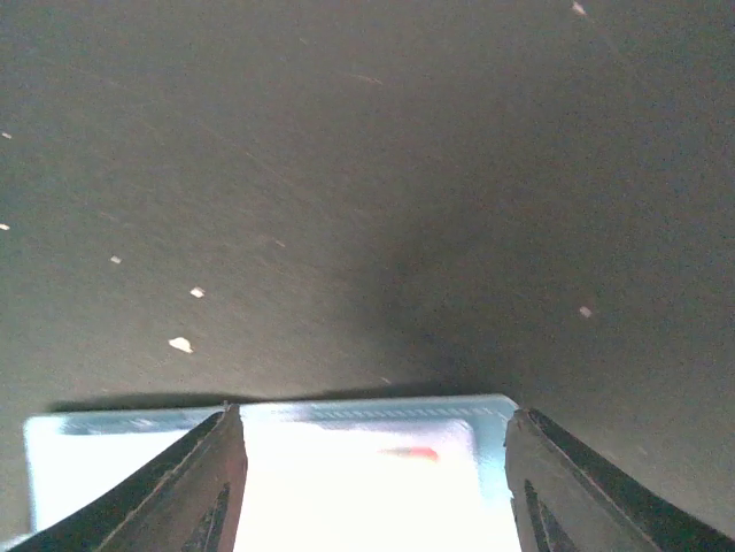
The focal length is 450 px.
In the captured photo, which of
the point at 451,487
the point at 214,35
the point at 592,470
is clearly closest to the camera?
the point at 592,470

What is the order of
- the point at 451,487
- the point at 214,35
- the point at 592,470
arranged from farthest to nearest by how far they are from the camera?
the point at 214,35 → the point at 451,487 → the point at 592,470

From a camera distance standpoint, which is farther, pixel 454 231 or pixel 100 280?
pixel 100 280

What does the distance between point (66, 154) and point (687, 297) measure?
0.651 ft

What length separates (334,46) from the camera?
0.448 ft

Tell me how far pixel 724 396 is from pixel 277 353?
124 millimetres

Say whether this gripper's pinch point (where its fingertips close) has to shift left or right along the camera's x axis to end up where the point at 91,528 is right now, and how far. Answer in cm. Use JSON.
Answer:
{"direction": "left", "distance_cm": 3.5}

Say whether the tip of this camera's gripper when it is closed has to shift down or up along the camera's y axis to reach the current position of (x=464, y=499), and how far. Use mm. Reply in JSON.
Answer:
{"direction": "down", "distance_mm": 26}

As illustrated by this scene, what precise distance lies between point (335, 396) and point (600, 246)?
0.284 feet

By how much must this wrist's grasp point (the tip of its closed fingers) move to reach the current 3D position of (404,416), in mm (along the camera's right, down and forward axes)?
(9, 6, 30)

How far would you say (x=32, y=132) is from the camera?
15.6 centimetres

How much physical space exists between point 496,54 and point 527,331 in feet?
0.260

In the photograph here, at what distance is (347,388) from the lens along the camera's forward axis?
5.33 inches

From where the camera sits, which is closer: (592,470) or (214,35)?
(592,470)

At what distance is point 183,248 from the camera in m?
0.146

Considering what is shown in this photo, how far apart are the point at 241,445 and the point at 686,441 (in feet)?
0.376

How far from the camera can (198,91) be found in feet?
0.475

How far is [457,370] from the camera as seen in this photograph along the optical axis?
130 millimetres

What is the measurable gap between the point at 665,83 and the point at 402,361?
10.5cm

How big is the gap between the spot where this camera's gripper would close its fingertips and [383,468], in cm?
3.2

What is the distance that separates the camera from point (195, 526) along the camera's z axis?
0.074m

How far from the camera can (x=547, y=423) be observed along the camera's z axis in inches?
3.16

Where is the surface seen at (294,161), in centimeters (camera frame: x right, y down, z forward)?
(-2.1, -3.6, 13.9)

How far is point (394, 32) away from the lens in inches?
5.24

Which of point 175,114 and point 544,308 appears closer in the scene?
point 544,308

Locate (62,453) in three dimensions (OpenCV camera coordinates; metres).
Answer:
(-0.100, 0.058, 0.147)

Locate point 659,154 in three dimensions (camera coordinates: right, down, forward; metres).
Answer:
(0.080, -0.033, 0.120)
